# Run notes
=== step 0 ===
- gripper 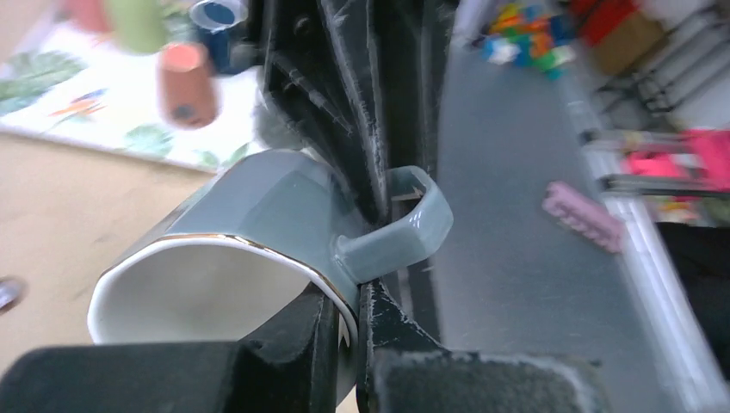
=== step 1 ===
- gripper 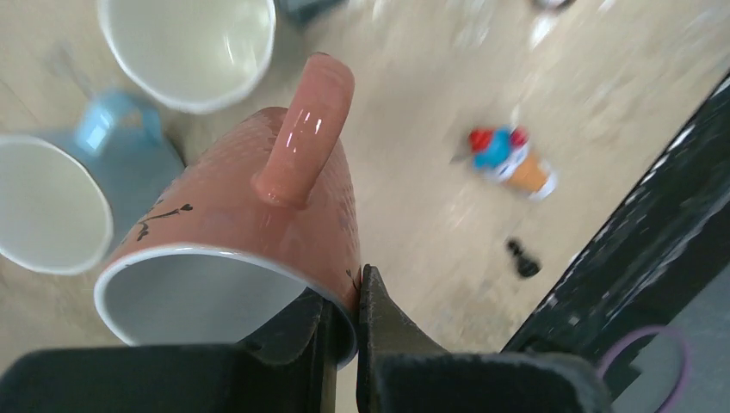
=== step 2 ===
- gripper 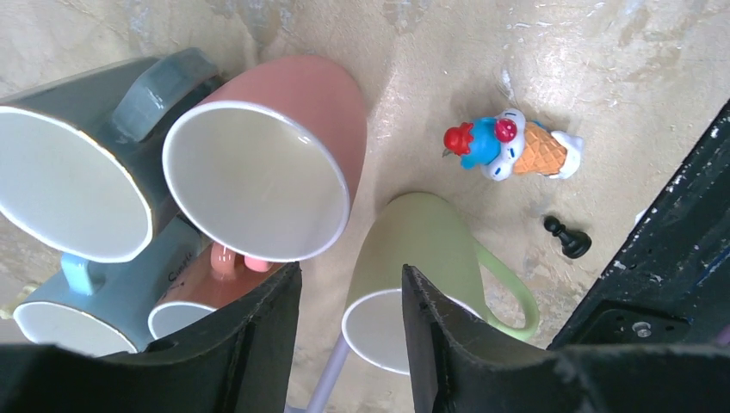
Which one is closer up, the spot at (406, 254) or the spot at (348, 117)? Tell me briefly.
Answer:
The spot at (348, 117) is closer to the camera.
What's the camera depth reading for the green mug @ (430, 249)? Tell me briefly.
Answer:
The camera is 20.4 centimeters from the green mug @ (430, 249).
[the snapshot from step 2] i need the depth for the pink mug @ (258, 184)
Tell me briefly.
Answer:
The depth is 19.1 centimeters.
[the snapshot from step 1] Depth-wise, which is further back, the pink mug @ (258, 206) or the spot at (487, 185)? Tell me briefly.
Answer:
The farther one is the spot at (487, 185).
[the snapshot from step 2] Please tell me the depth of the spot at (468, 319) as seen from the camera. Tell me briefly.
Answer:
The depth is 8.8 centimeters.
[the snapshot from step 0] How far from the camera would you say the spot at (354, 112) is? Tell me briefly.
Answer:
Around 12.5 centimeters.
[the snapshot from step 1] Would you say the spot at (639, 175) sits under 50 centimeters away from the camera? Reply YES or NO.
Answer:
YES.
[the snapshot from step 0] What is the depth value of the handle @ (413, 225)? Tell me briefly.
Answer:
11.0 centimeters or so.
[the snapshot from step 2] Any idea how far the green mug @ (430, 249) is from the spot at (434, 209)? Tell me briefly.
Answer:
Straight line: 4.8 centimeters.
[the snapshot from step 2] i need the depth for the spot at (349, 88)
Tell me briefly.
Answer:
19.9 centimeters from the camera.
